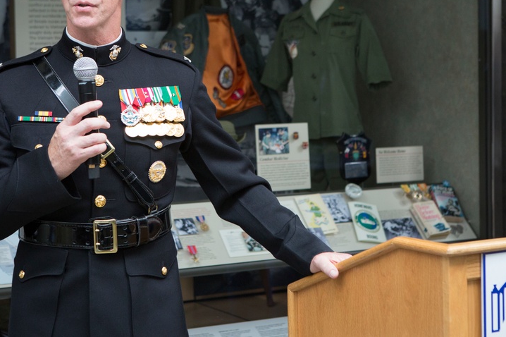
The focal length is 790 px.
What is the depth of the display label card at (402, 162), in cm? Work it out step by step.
Edges: (375, 164), (423, 164)
Actual size ≈ 23.7 cm
Size in pixels = 423 - 375 = 48 px
Distance = focal length * actual size / size in pixels = 790 * 23.7 / 48 = 390.1 cm
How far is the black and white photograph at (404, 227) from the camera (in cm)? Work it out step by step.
Edges: (383, 229), (417, 228)
Actual size ≈ 16.0 cm
Size in pixels = sqrt((417 - 383)^2 + (229 - 228)^2) = 34 px
Distance = focal length * actual size / size in pixels = 790 * 16.0 / 34 = 371.8 cm
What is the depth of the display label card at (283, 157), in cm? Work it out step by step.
Edges: (283, 123), (283, 192)
Actual size ≈ 32.0 cm
Size in pixels = 192 - 123 = 69 px
Distance = focal length * actual size / size in pixels = 790 * 32.0 / 69 = 366.4 cm
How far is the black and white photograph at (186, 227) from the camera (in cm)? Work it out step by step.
Edges: (174, 226), (197, 226)
Actual size ≈ 10.1 cm
Size in pixels = 197 - 174 = 23 px
Distance = focal length * actual size / size in pixels = 790 * 10.1 / 23 = 346.9 cm
